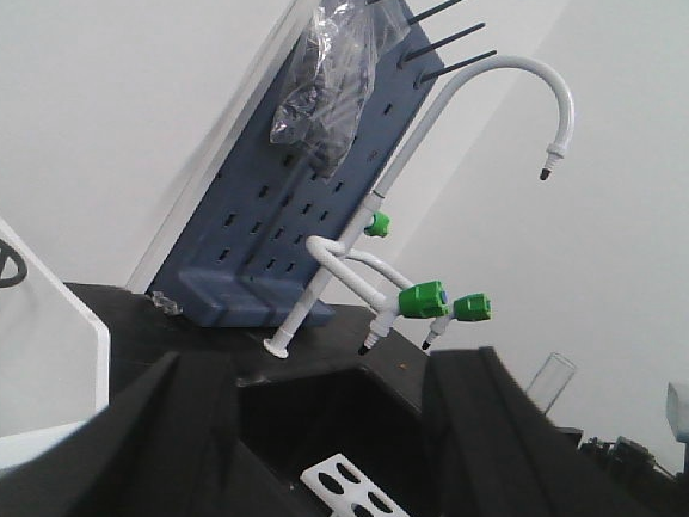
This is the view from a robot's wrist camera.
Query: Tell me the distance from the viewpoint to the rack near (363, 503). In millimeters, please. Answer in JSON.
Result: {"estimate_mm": 451}
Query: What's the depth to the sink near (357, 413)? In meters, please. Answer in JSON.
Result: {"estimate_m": 1.059}
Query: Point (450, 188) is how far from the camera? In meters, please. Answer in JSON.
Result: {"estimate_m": 1.460}
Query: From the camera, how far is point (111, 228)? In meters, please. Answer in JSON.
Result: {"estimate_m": 0.702}
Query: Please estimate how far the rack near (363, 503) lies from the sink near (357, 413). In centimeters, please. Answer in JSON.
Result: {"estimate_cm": 61.5}
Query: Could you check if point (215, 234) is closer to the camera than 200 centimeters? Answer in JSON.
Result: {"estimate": true}
